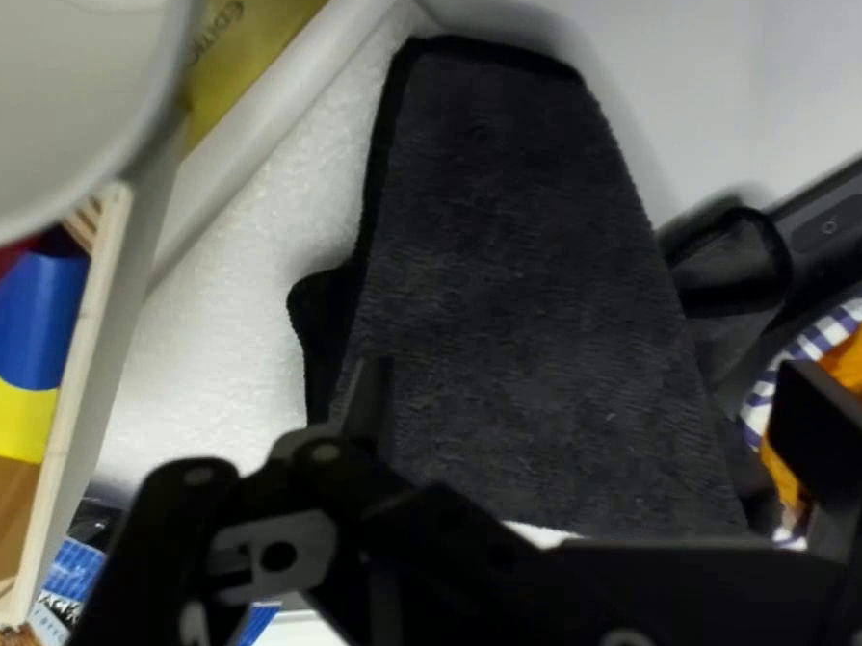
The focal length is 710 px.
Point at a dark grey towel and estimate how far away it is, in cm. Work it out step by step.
Pixel: (503, 285)
Edge pixels: (391, 70), (556, 526)
Span in the image = sqrt((556 - 391)**2 + (526 - 70)**2) = 485 px
Actual span ~ 15.9 cm
Distance = focal length * actual span / span in the image = 710 * 15.9 / 485 = 23.3 cm
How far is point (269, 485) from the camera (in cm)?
11.4
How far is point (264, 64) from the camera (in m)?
0.176
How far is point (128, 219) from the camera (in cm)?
13.8
